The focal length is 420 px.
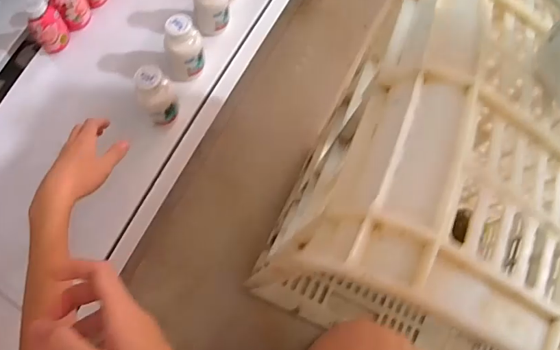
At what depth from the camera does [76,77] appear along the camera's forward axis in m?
0.67

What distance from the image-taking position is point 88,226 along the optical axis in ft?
1.97

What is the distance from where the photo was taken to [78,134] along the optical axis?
0.47 meters

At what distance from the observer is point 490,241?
199 mm

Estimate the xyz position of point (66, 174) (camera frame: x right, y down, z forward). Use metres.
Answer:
(-0.227, -0.002, 0.412)

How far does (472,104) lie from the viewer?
0.21 meters

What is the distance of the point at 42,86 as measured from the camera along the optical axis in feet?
2.18

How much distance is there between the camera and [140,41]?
0.69 meters

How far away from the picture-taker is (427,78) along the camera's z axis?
0.745 ft

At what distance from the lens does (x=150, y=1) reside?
2.366 ft
